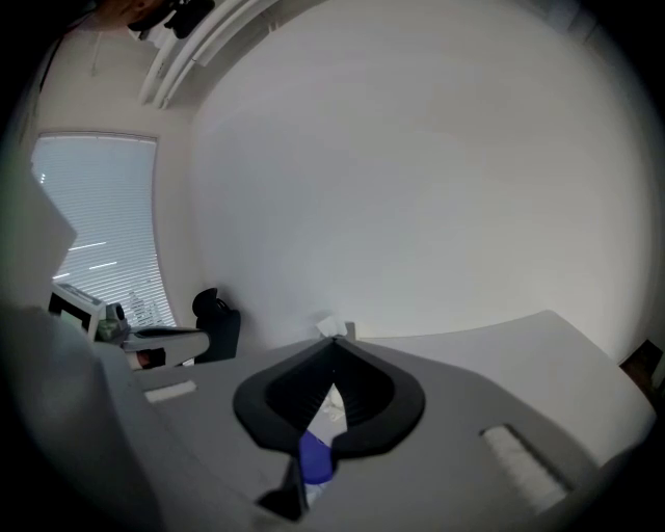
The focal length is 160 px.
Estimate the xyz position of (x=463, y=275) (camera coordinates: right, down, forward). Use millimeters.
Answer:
(331, 36, 341)

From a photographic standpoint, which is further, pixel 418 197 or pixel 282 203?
pixel 282 203

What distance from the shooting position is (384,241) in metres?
0.41

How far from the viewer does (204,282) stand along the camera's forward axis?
0.89m

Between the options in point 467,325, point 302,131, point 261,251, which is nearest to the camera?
point 467,325

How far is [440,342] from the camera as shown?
35.4cm

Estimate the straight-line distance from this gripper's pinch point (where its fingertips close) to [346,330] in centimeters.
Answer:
36.5

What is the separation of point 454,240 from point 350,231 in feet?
0.92

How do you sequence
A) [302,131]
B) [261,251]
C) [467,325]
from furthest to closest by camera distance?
[261,251] → [302,131] → [467,325]

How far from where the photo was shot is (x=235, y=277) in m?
0.72

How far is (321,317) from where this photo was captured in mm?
546

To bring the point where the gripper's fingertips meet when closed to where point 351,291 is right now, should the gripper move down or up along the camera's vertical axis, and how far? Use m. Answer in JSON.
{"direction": "down", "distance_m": 0.038}

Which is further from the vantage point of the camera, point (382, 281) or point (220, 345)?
point (220, 345)

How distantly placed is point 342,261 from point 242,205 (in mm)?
517

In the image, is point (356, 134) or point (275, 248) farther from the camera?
point (275, 248)

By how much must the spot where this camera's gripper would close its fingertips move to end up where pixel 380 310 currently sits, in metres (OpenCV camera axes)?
(0.140, 0.092, 0.344)

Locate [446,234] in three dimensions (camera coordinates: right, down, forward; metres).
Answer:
(0.275, -0.070, 0.343)

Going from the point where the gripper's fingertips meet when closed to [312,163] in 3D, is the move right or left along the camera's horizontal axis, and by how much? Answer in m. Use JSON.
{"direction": "left", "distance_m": 0.071}

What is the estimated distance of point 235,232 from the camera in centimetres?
65.6

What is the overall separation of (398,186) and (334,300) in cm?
39.4

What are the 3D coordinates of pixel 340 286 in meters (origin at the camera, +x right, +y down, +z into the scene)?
(0.011, 0.076, 0.490)

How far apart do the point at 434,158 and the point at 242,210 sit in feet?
2.39

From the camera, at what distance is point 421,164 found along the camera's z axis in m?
0.33

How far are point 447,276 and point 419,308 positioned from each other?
0.12 meters

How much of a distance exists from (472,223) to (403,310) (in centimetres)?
29.6

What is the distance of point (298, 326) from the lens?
60.5 cm

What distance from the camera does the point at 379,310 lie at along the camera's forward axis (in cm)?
45.2
